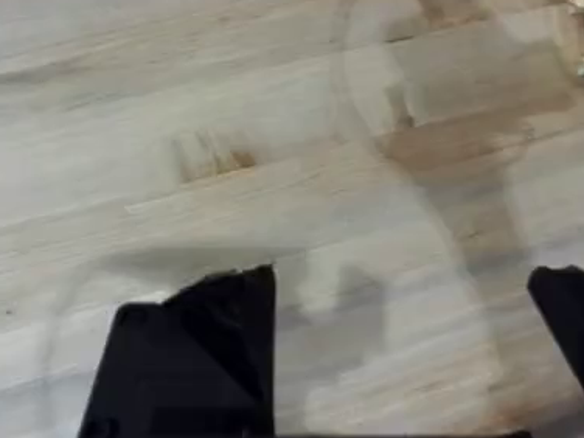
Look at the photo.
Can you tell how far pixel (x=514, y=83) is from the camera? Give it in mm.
599 millimeters
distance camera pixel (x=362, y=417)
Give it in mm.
533 millimeters
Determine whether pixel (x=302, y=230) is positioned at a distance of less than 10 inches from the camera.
no
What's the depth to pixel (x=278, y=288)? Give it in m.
0.534 meters
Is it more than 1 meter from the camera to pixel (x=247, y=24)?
no
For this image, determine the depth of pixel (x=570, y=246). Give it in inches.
23.2 inches
